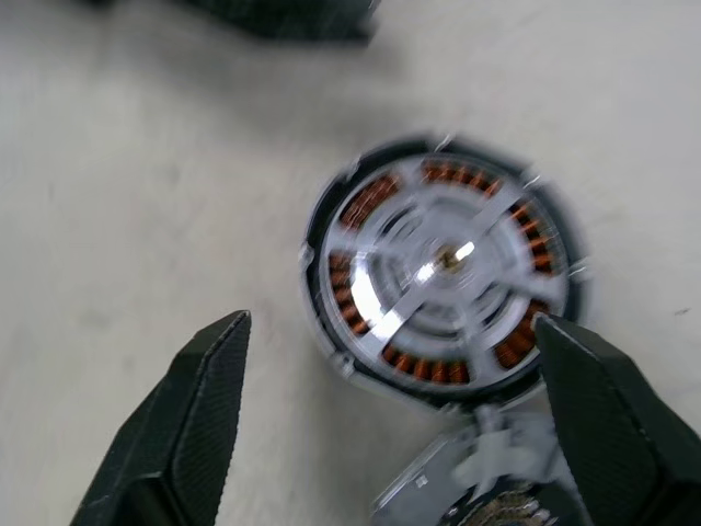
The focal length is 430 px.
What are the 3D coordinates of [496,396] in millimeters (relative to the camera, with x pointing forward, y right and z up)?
(118, 41, -36)

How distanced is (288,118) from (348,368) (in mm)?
105

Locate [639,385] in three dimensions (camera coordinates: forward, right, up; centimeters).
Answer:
(7.3, 4.9, -2.1)

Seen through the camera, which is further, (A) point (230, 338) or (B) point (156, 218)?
(B) point (156, 218)

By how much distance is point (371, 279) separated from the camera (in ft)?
0.43

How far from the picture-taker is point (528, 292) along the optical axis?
0.13 meters

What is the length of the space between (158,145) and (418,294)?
0.387 feet

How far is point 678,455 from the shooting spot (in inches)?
2.42

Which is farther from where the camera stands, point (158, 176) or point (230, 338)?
point (158, 176)

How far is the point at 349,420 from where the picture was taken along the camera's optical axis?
13.3cm

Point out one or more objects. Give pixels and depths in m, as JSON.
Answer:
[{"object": "spoked rotor", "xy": [438, 263], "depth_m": 0.133}, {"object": "lid", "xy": [470, 481], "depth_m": 0.109}]

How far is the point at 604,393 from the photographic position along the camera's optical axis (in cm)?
7.4

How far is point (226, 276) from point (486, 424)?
0.309 feet

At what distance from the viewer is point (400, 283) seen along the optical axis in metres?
0.13

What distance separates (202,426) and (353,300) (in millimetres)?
66

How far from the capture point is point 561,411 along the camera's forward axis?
0.09 metres

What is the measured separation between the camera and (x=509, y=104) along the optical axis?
0.18 m

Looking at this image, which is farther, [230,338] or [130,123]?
[130,123]
